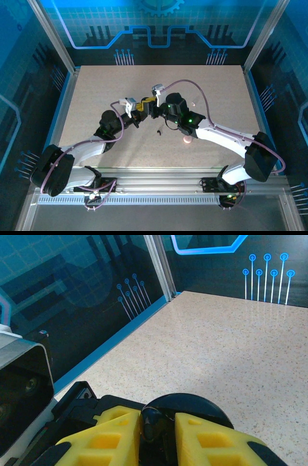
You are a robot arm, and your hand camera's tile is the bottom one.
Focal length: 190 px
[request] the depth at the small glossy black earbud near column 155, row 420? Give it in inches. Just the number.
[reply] 3.5
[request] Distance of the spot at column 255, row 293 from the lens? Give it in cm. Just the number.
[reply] 54.6
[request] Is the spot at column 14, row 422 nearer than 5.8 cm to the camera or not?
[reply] nope
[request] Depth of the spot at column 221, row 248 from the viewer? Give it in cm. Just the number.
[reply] 53.3
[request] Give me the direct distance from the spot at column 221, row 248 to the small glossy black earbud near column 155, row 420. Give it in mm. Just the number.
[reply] 586
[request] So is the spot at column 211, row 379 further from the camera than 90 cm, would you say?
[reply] nope
